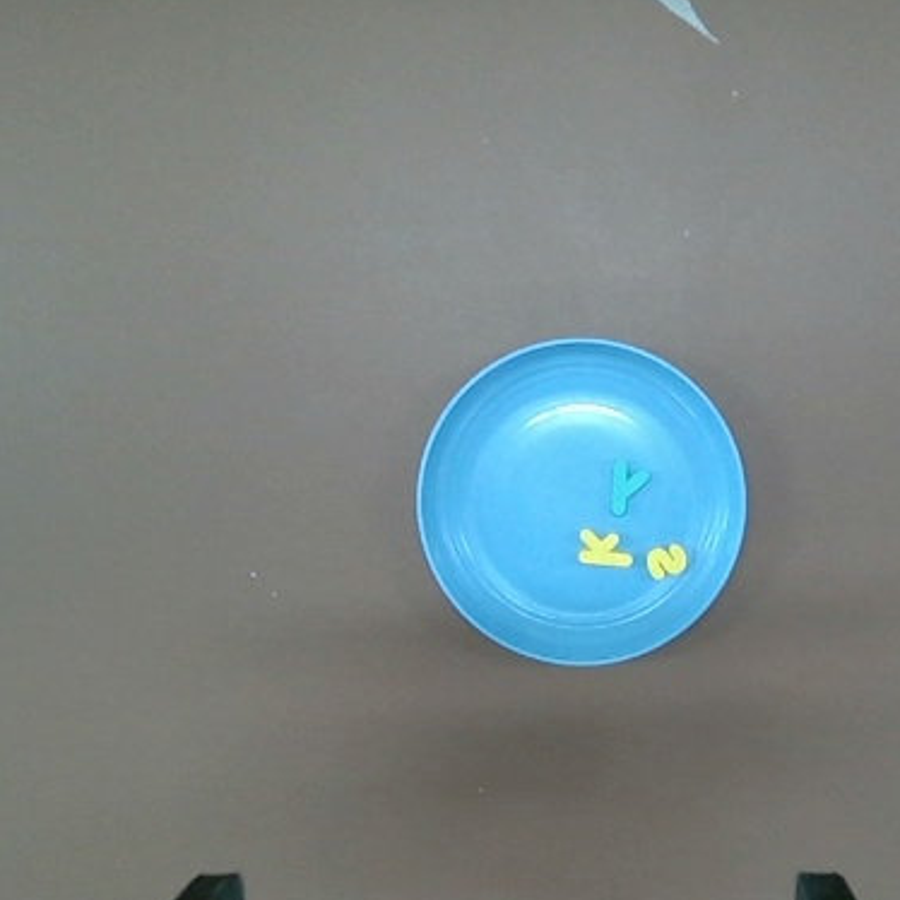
(1) Could you estimate how far the blue plate at pixel (x=504, y=436) is from the fingertips of the gripper? Roughly is fine.
Solution: About 43 centimeters straight-line.
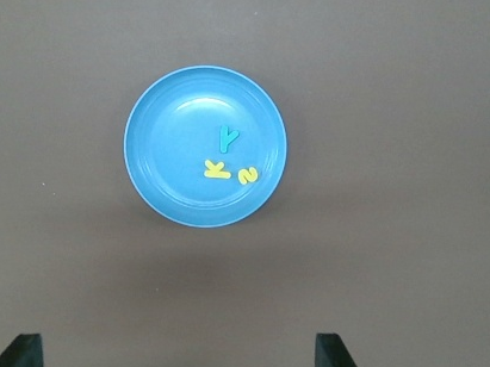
(2) Could you estimate how far the blue plate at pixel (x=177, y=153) is from the fingertips of the gripper? Roughly is fine.
Solution: About 42 centimeters straight-line.
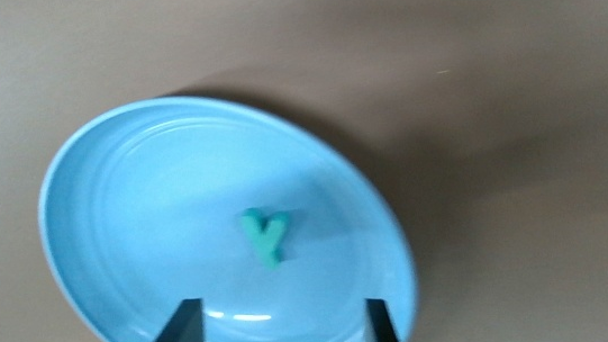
(3) Could you estimate how far the blue plate at pixel (x=106, y=218) is from the fingertips of the gripper? Roughly is fine.
Solution: About 13 centimeters straight-line.
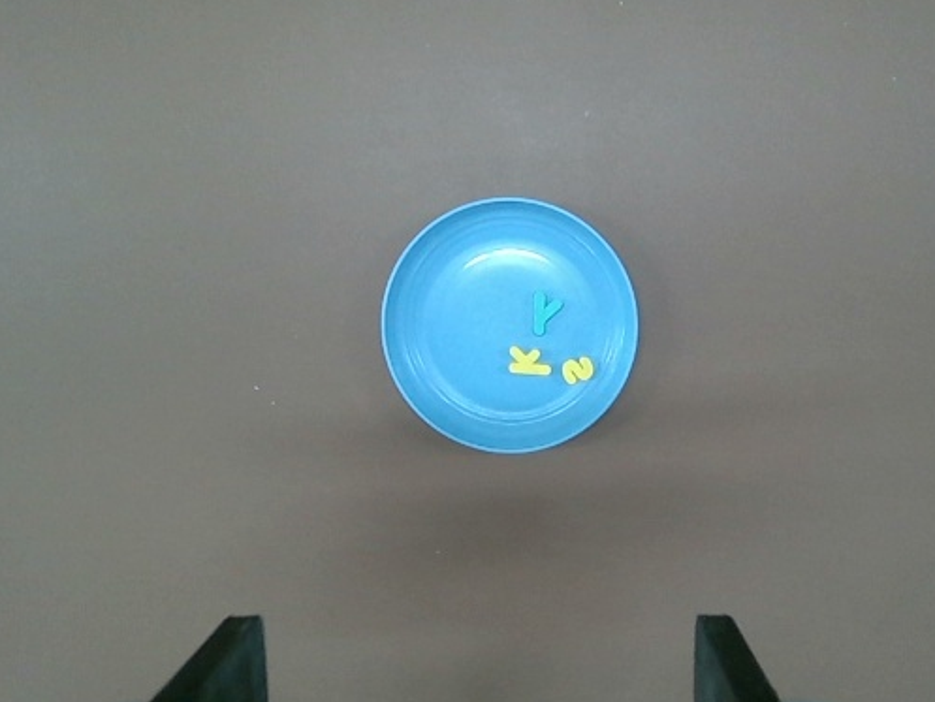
(4) Could you estimate how far the blue plate at pixel (x=469, y=292) is from the fingertips of the gripper? Roughly is fine.
Solution: About 43 centimeters straight-line.
